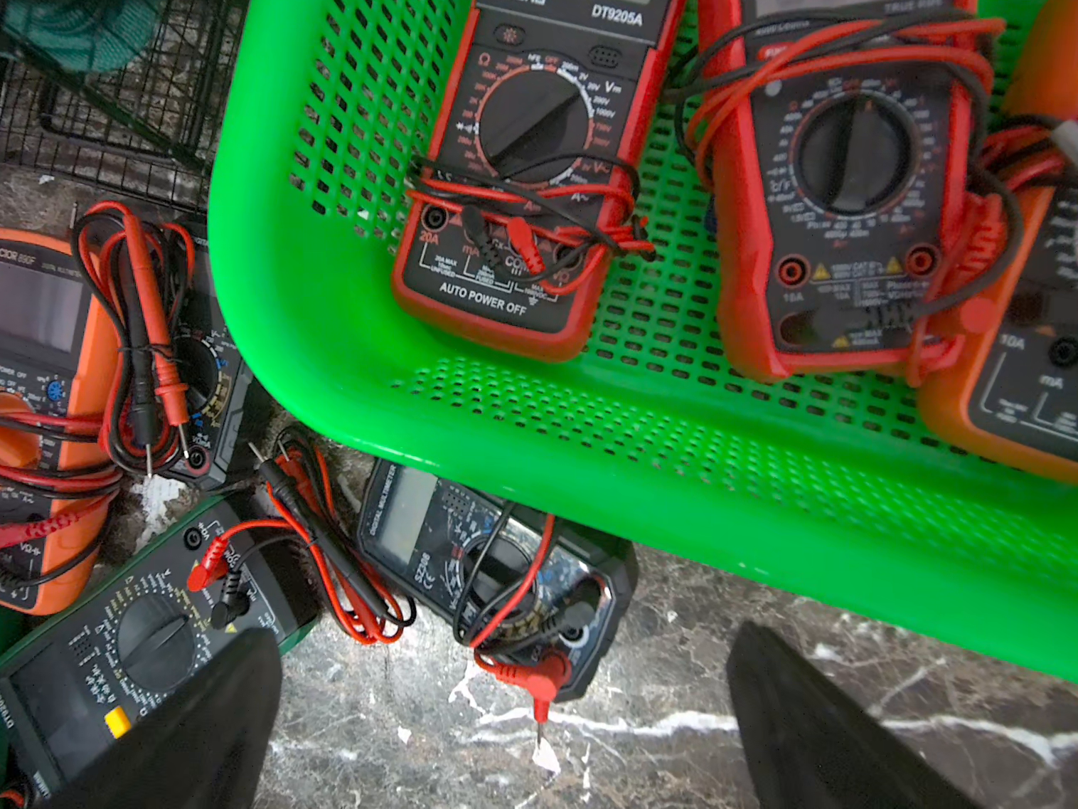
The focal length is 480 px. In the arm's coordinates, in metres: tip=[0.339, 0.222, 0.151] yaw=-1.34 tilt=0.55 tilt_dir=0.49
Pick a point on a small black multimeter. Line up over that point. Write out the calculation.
Small black multimeter: pixel (491, 576)
Spot straight below the gripper: (539, 546)
Offset right in the image ≈ -0.020 m
Offset up in the image ≈ -0.017 m
Image right, in the arm's axes = (cos(yaw), sin(yaw)) = (cos(-1.34), sin(-1.34)) = (0.229, -0.973)
Image up, in the arm's axes = (-sin(yaw), cos(yaw)) = (0.973, 0.229)
Move = offset right · image right + offset up · image up = -0.020 · (0.229, -0.973) + (-0.017) · (0.973, 0.229) = (-0.021, 0.016) m
New position = tip + move = (0.339, 0.222) + (-0.021, 0.016) = (0.318, 0.238) m
Distance to move = √((-0.021)² + 0.016²) = 0.026 m
Lined up to begin with (within 0.02 m)? 0.026 ≥ 0.02, so no
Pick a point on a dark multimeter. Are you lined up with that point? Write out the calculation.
Dark multimeter: pixel (213, 384)
Spot straight below the gripper: (539, 546)
Offset right in the image ≈ -0.156 m
Offset up in the image ≈ 0.057 m
Image right, in the arm's axes = (cos(yaw), sin(yaw)) = (cos(-1.34), sin(-1.34)) = (0.229, -0.973)
Image up, in the arm's axes = (-sin(yaw), cos(yaw)) = (0.973, 0.229)
Move = offset right · image right + offset up · image up = -0.156 · (0.229, -0.973) + 0.057 · (0.973, 0.229) = (0.020, 0.165) m
New position = tip + move = (0.339, 0.222) + (0.020, 0.165) = (0.359, 0.387) m
Distance to move = √(0.020² + 0.165²) = 0.166 m
Lined up (within 0.02 m)? 0.166 ≥ 0.02, so no
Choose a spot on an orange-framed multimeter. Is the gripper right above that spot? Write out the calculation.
Orange-framed multimeter: pixel (25, 413)
Spot straight below the gripper: (539, 546)
Offset right in the image ≈ -0.240 m
Offset up in the image ≈ 0.043 m
Image right, in the arm's axes = (cos(yaw), sin(yaw)) = (cos(-1.34), sin(-1.34)) = (0.229, -0.973)
Image up, in the arm's axes = (-sin(yaw), cos(yaw)) = (0.973, 0.229)
Move = offset right · image right + offset up · image up = -0.240 · (0.229, -0.973) + 0.043 · (0.973, 0.229) = (-0.013, 0.243) m
New position = tip + move = (0.339, 0.222) + (-0.013, 0.243) = (0.326, 0.465) m
Distance to move = √((-0.013)² + 0.243²) = 0.243 m
Lined up (within 0.02 m)? 0.243 ≥ 0.02, so no
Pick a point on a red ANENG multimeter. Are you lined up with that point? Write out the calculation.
Red ANENG multimeter: pixel (535, 141)
Spot straight below the gripper: (539, 546)
Offset right in the image ≈ -0.002 m
Offset up in the image ≈ 0.147 m
Image right, in the arm's axes = (cos(yaw), sin(yaw)) = (cos(-1.34), sin(-1.34)) = (0.229, -0.973)
Image up, in the arm's axes = (-sin(yaw), cos(yaw)) = (0.973, 0.229)
Move = offset right · image right + offset up · image up = -0.002 · (0.229, -0.973) + 0.147 · (0.973, 0.229) = (0.143, 0.036) m
New position = tip + move = (0.339, 0.222) + (0.143, 0.036) = (0.482, 0.258) m
Distance to move = √(0.143² + 0.036²) = 0.147 m
Lined up (within 0.02 m)? 0.147 ≥ 0.02, so no
